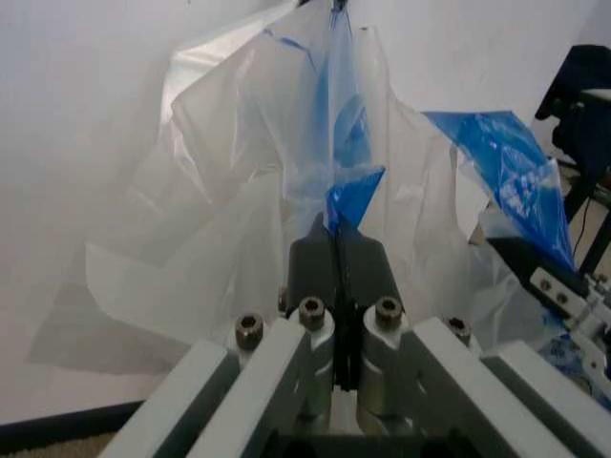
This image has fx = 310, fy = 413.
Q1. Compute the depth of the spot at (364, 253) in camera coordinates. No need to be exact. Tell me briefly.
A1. Maybe 109 mm.

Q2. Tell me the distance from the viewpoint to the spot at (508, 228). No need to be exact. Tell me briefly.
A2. Somewhere near 228 mm.

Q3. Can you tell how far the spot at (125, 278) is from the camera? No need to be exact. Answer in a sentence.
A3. Its depth is about 410 mm.

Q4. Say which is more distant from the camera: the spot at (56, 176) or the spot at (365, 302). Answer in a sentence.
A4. It would be the spot at (56, 176).

